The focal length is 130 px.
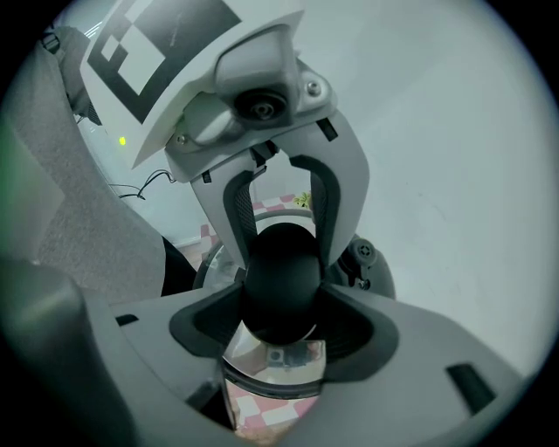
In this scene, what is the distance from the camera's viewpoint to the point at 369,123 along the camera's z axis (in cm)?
30.3

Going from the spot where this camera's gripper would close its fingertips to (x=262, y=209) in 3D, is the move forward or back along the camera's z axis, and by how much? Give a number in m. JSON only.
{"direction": "forward", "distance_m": 0.480}

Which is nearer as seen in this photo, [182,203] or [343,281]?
[343,281]

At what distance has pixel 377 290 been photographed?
0.109m

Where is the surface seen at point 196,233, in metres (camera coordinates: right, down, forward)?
(-0.841, 0.126, 1.191)

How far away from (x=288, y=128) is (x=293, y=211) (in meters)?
0.128

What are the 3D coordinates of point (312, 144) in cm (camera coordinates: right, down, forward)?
(2.0, -4.7, 7.3)

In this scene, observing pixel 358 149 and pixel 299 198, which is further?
pixel 299 198

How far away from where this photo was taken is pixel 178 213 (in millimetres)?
956

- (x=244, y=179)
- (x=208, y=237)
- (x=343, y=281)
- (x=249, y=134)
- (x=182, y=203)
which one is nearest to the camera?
(x=249, y=134)

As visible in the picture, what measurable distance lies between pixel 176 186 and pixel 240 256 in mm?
1016

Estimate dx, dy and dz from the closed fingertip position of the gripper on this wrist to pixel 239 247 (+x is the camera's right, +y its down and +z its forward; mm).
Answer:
(-28, -30, 5)

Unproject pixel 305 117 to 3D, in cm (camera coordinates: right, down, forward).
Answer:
(1.4, -5.8, 6.2)

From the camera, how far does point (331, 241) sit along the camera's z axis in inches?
4.04

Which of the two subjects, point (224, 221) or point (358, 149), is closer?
point (358, 149)

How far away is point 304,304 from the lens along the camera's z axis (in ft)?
0.232

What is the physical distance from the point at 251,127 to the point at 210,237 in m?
0.510

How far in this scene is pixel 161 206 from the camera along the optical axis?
839 millimetres

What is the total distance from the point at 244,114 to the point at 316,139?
0.043m

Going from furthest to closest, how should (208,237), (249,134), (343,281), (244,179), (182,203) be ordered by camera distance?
(182,203) > (208,237) > (343,281) > (244,179) > (249,134)

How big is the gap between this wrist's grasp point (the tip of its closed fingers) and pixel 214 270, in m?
0.088

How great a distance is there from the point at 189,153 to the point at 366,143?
481mm

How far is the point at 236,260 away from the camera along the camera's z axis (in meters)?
0.119

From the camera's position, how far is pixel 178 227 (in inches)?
41.57

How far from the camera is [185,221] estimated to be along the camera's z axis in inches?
40.94

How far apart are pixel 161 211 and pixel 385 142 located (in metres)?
1.419

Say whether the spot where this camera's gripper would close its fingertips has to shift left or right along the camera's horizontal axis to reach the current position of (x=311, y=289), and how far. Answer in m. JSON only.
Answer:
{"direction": "right", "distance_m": 0.027}
